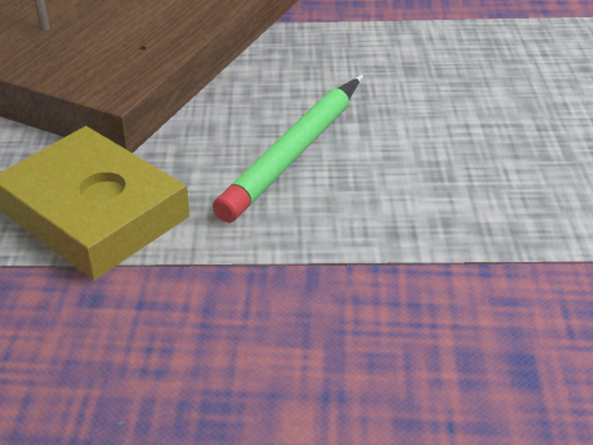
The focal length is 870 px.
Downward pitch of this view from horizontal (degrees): 40
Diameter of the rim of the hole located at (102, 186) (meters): 0.020
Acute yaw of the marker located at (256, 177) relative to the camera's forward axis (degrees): 30
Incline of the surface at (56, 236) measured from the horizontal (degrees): 90
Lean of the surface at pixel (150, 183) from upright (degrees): 90
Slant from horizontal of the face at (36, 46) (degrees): 0
